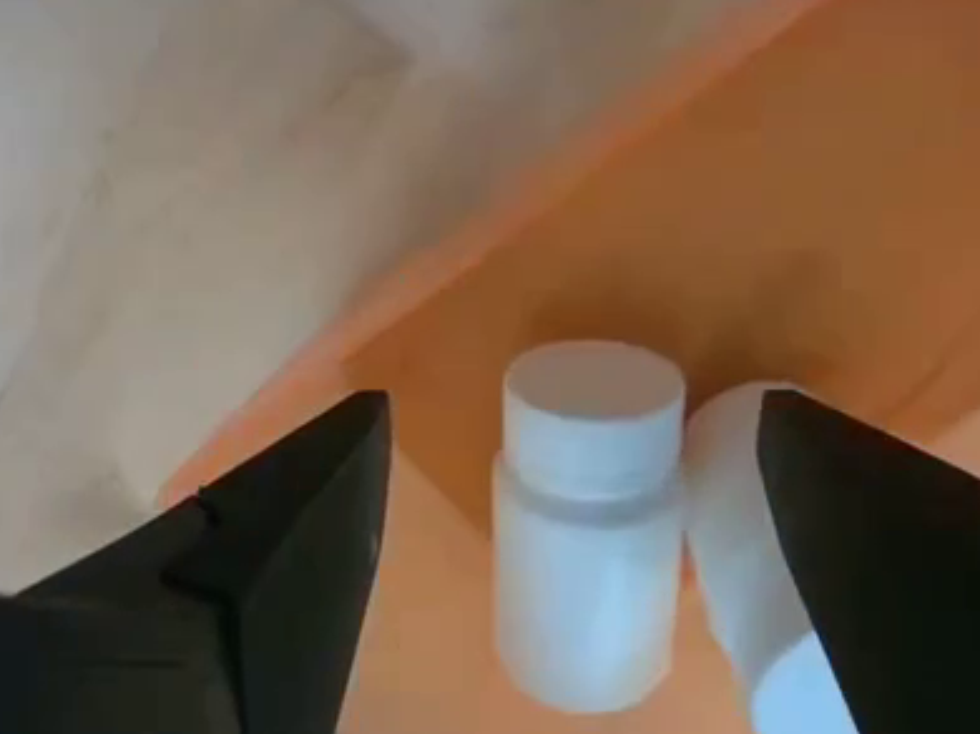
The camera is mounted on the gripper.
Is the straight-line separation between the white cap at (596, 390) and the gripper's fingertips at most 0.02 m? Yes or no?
no
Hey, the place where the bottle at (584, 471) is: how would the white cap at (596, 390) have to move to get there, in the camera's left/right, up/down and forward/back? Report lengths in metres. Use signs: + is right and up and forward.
[-0.003, -0.014, -0.006]
